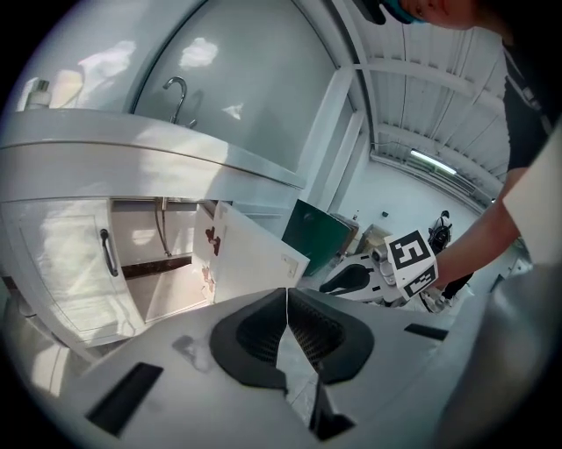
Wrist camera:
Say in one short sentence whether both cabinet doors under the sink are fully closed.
No, the cabinet under the sink is open.

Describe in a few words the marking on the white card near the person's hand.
Black-and-white square fiducial marker

Could you work out the distance between the pipe near (162, 229) and the spot at (170, 206)? Give it in meters. A rough figure will do.
0.12 meters

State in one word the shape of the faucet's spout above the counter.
Curved

Give me the depth of the pipe near (162, 229). Give it in meters. A rough figure will do.
0.52 meters

Verify: the spot at (306, 151) has smaller depth from the camera than the spot at (239, 203).
No

